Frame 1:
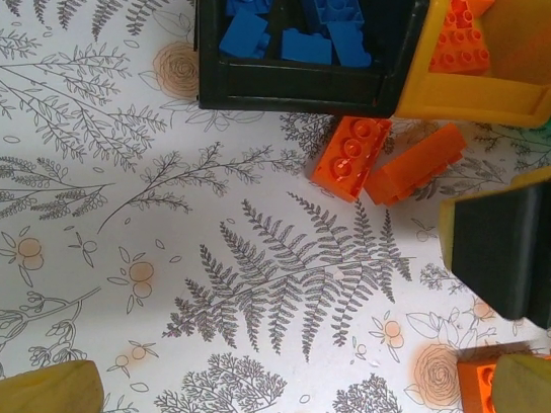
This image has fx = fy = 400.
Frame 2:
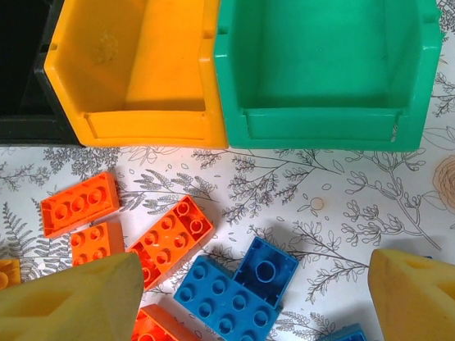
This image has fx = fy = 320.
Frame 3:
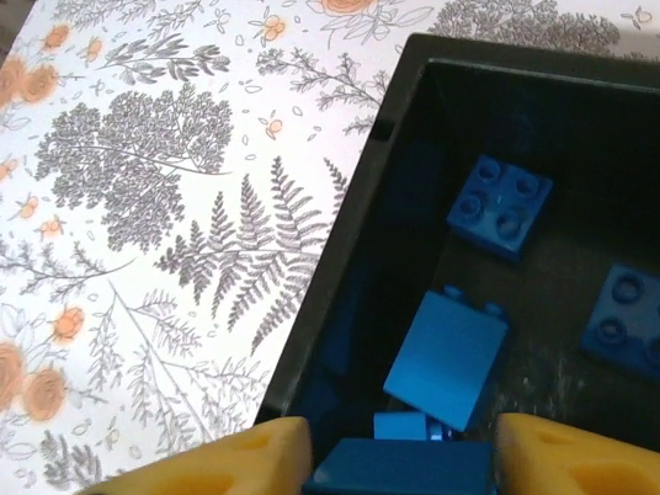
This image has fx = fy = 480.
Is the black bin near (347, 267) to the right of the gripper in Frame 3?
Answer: no
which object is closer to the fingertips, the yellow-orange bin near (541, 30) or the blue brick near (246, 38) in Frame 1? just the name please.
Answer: the blue brick
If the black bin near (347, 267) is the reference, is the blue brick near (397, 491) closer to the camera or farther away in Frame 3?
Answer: closer
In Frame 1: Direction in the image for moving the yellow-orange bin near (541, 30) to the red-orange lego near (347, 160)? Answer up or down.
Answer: down
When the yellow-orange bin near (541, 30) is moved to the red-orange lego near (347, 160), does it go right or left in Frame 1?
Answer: left
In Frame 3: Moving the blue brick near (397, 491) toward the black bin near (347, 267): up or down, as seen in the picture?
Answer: up
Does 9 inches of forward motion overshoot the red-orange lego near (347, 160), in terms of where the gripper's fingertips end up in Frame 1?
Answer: yes
